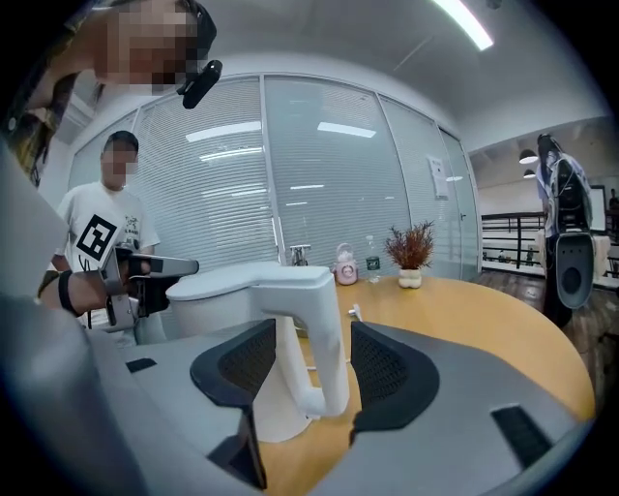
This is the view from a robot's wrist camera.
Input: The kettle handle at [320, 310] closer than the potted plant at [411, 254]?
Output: Yes.
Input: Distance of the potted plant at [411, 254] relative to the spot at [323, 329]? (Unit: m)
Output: 0.511 metres.
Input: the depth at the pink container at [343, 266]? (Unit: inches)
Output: 26.8 inches.
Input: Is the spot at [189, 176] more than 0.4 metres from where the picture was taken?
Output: Yes.
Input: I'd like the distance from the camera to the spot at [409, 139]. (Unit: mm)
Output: 1073 millimetres.
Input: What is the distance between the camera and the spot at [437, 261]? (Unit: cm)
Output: 121.8 centimetres.
